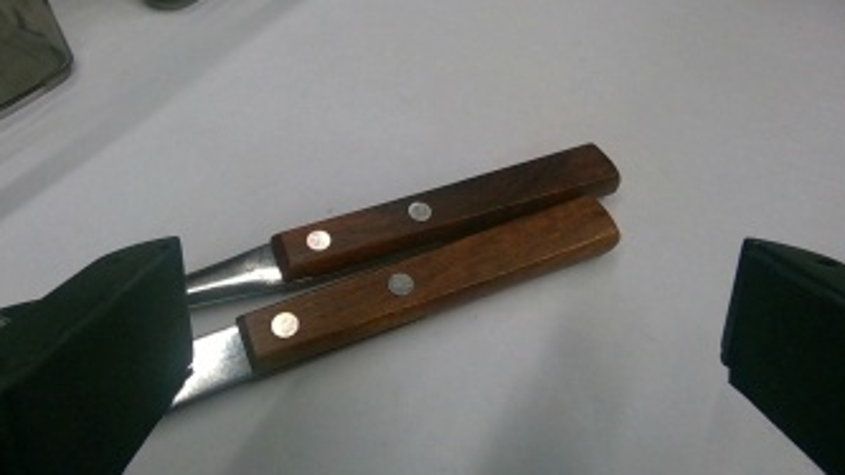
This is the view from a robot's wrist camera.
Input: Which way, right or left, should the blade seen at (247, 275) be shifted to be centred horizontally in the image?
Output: right
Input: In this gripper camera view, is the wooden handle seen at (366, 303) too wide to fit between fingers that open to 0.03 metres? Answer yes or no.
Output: no
